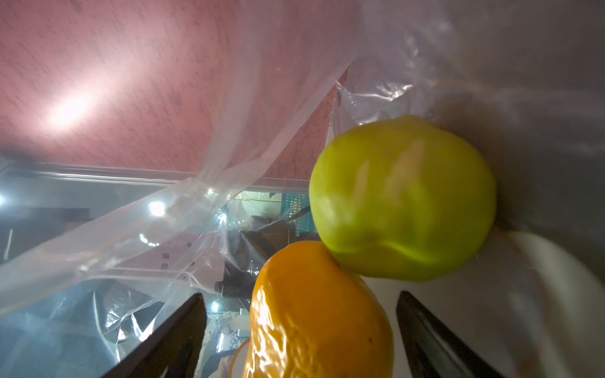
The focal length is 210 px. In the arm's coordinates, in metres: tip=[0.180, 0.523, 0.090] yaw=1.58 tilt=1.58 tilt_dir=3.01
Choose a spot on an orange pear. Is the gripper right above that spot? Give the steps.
Orange pear: pixel (314, 310)
Where the gripper would land: (459, 320)
Error right in the image ≈ 0.012 m (as if seen from straight overhead; perspective puts the point's pixel left of the landing spot)
Error up in the image ≈ -0.012 m (as if seen from straight overhead; perspective puts the point's pixel above the landing spot)
Image right, in the arm's axes = (cos(yaw), sin(yaw)) = (cos(1.58), sin(1.58)) = (-0.009, 1.000)
Image up, in the arm's axes = (-sin(yaw), cos(yaw)) = (-1.000, -0.009)
Move = error right × image right + error up × image up = 0.012 × (-0.009, 1.000) + (-0.012) × (-1.000, -0.009) = (0.012, 0.012) m
Target = tip + move = (0.180, 0.523) + (0.012, 0.012) = (0.192, 0.535) m
Length of the move = √(0.012² + 0.012²) = 0.017 m
Lined up (within 0.02 m)? 0.017 < 0.02, so yes
